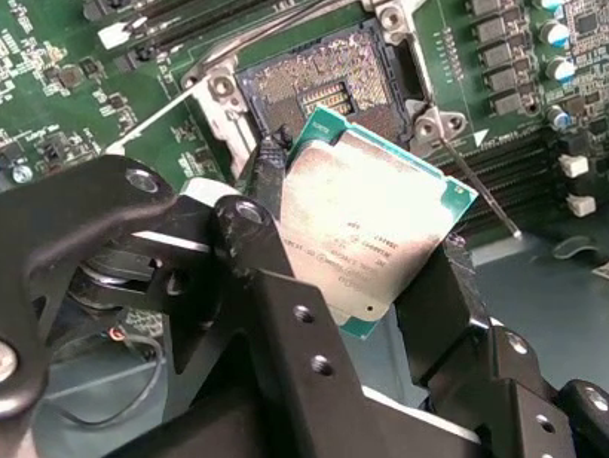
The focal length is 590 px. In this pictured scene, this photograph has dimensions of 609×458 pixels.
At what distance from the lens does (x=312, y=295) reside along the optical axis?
0.09m

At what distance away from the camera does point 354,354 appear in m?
0.25

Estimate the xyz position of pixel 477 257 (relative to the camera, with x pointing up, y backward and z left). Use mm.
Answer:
(-14, -277, -82)

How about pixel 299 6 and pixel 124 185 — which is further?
pixel 299 6

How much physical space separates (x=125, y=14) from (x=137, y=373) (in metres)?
0.17

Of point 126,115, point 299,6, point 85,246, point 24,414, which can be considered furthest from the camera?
point 126,115

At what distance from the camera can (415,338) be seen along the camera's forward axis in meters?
0.14

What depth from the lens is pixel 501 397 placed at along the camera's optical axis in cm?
9.8

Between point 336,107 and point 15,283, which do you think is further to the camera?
point 336,107

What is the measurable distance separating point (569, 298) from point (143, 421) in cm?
19.5

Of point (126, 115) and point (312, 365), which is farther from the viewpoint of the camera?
point (126, 115)

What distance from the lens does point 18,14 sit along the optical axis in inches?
8.95

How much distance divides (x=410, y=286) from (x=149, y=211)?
0.07m

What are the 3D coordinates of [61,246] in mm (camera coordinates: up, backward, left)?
(-3, -86, 35)

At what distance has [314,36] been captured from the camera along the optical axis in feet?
0.76

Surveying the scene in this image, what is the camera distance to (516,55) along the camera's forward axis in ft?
0.77

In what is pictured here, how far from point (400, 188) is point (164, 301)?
6.2 cm

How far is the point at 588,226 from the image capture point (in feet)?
0.86

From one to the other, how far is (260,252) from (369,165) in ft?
0.15

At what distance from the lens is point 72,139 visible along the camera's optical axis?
9.90 inches

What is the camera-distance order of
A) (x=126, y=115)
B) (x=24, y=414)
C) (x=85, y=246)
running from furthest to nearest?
1. (x=126, y=115)
2. (x=85, y=246)
3. (x=24, y=414)

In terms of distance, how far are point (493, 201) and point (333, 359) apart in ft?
0.66

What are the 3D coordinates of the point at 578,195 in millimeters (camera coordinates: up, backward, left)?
(14, -249, -117)
